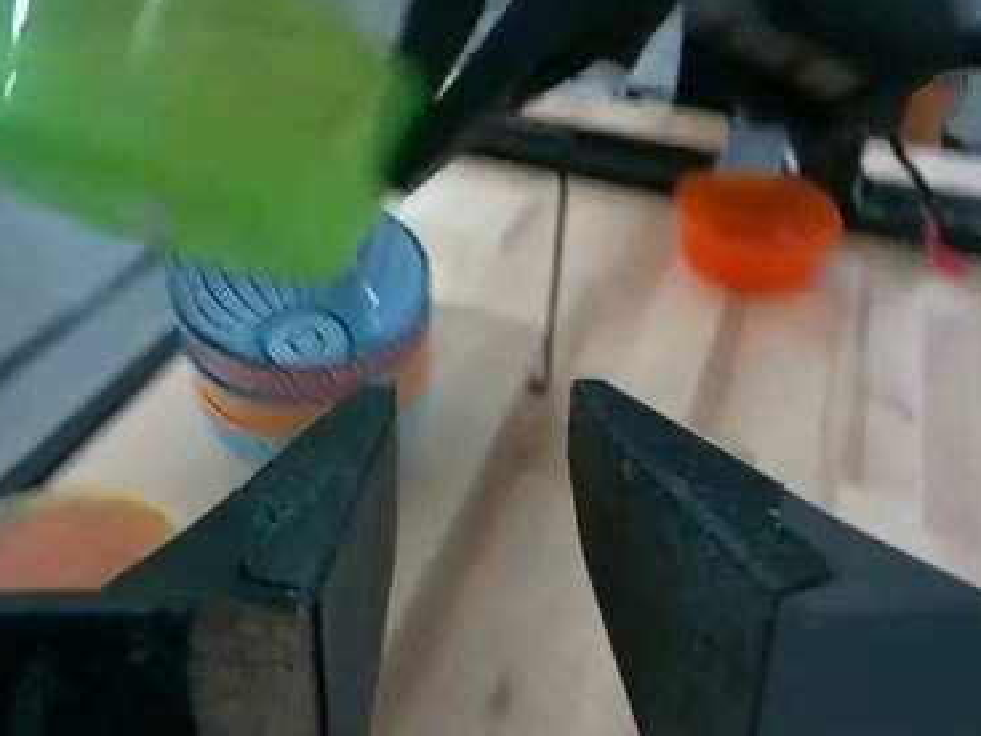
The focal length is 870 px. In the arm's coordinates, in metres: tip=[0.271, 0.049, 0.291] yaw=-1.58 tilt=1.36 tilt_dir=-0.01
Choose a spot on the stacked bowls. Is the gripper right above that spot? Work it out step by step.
Stacked bowls: pixel (307, 334)
Spot straight below the gripper: below the image
Gap right in the image: about -0.054 m
Gap up in the image: about 0.217 m
Image right, in the arm's axes = (cos(yaw), sin(yaw)) = (cos(-1.58), sin(-1.58)) = (-0.009, -1.000)
Image up, in the arm's axes = (-sin(yaw), cos(yaw)) = (1.000, -0.009)
Move = gap right * image right + gap up * image up = -0.054 * (-0.009, -1.000) + 0.217 * (1.000, -0.009) = (0.217, 0.052) m
New position = tip + move = (0.271, 0.049) + (0.217, 0.052) = (0.488, 0.101) m
Length of the move = sqrt(0.217^2 + 0.052^2) = 0.223 m
Lined up (within 0.02 m)? 0.223 >= 0.02, so no
